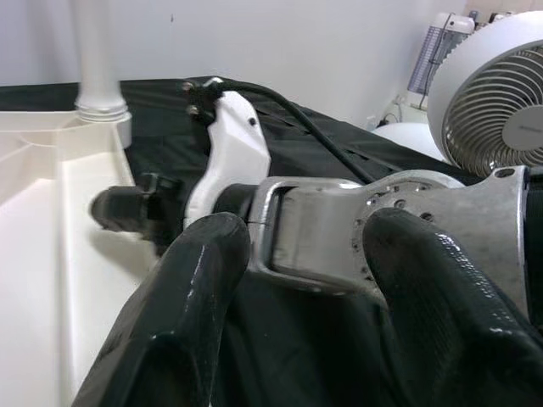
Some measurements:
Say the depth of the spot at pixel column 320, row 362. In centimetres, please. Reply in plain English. It's 20.1 centimetres away.
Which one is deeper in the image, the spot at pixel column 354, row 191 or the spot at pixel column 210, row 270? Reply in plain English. I think the spot at pixel column 354, row 191.
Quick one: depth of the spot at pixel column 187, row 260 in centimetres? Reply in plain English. It's roughly 6.8 centimetres from the lens.
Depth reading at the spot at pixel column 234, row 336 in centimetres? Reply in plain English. I'd estimate 20.6 centimetres.
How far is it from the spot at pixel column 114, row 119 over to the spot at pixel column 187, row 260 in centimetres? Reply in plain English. Roughly 35.0 centimetres in a straight line.
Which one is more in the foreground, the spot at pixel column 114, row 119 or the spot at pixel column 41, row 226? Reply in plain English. the spot at pixel column 41, row 226
